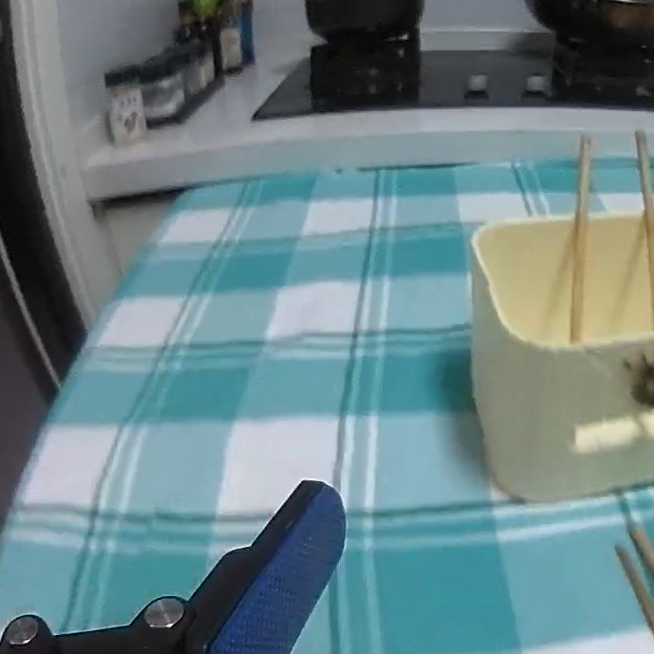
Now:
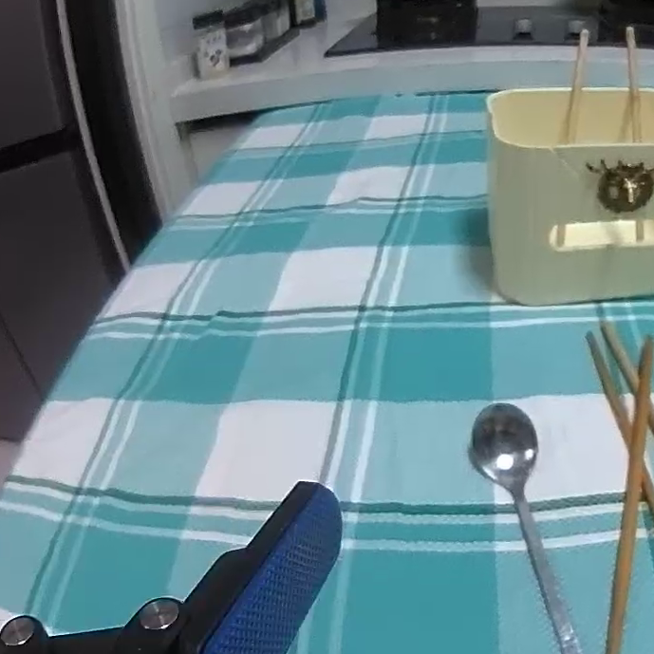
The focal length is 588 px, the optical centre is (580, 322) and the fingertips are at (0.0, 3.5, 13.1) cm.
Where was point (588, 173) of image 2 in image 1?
[625, 370]
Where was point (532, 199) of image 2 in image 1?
[551, 399]
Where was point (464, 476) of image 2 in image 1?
out of view
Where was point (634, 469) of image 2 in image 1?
out of view
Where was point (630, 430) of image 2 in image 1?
out of view
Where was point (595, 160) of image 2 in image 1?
[634, 356]
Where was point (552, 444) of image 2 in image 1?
out of view
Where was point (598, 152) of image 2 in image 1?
[637, 346]
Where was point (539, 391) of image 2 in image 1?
[575, 634]
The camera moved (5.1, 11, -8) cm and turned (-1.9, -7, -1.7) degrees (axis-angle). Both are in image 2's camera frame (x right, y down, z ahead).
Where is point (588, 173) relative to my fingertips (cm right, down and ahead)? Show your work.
Same point in image 1: (625, 370)
Lens distortion: small
Without the rotation = (625, 370) rotated by (1.9, 7, 1.7) degrees = (697, 353)
Parallax in y = 353 - 173 = 180 px
Pixels from centre = 353 - 322 = 31 px
Depth = (focal length * move down - pixels from centre * move ahead) / parallax = (588 * 11 - 31 * (-8)) / 180 = (6468 - (-248)) / 180 = 6716 / 180 = 37.3 cm
Right of the camera ~ 0.5 cm
Down from the camera ~ -9.7 cm
From the fingertips = (right, down, depth) - fingertips = (0.5, -9.7, 37.3) - (0.0, 3.5, 13.1) = (0.5, -13.2, 24.2) cm
Between the fingers? no
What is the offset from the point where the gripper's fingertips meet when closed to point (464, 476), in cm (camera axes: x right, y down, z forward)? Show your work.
Same point in image 1: out of view, so can't triangulate
Depth by eye ~ 30.4 cm
Right of the camera ~ -6.3 cm
Down from the camera ~ 8.3 cm
From the fingertips = (right, down, depth) - fingertips = (-6.3, 8.3, 30.4) - (0.0, 3.5, 13.1) = (-6.3, 4.8, 17.3) cm
Between the fingers? no
